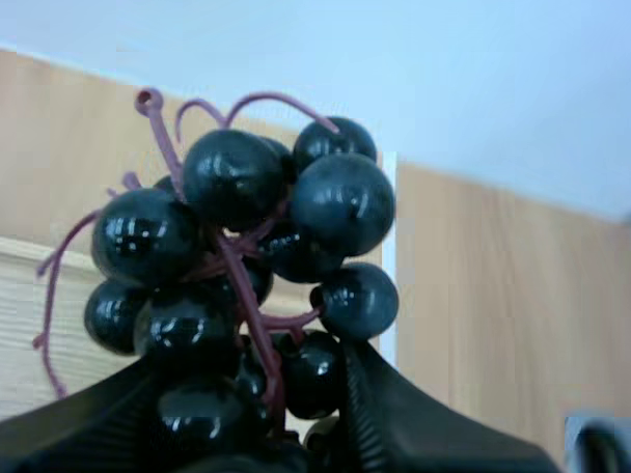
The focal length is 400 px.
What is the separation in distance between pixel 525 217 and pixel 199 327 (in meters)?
0.35

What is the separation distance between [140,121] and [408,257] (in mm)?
221

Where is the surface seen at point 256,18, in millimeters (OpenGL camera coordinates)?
(-36, 133, -243)

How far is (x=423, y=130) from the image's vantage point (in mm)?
312

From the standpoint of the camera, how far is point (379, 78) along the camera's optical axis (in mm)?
274

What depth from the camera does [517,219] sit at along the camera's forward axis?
352 mm

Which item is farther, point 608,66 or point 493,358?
point 493,358

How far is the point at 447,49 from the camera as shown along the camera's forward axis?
0.814ft

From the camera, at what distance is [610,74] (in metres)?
0.25

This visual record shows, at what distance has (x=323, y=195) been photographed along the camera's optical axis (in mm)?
82

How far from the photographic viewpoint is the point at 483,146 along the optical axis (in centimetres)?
32.2

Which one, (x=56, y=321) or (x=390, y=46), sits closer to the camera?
(x=56, y=321)

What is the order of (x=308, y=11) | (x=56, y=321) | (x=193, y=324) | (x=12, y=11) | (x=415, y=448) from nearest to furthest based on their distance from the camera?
(x=415, y=448) < (x=193, y=324) < (x=56, y=321) < (x=308, y=11) < (x=12, y=11)

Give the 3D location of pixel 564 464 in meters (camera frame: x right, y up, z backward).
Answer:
(0.168, -0.154, -0.267)

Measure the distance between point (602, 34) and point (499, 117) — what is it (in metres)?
0.08

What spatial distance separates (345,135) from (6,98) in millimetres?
287

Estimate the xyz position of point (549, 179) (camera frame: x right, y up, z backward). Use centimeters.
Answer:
(20.6, 5.0, -35.1)

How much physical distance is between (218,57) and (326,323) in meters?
0.23

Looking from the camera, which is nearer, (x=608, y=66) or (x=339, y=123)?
(x=339, y=123)

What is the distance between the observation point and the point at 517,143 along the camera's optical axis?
1.032 ft

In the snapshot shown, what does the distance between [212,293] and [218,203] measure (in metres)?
0.02

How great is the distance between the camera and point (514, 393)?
280 mm

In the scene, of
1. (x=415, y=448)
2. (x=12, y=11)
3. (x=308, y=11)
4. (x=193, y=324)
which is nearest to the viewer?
(x=415, y=448)
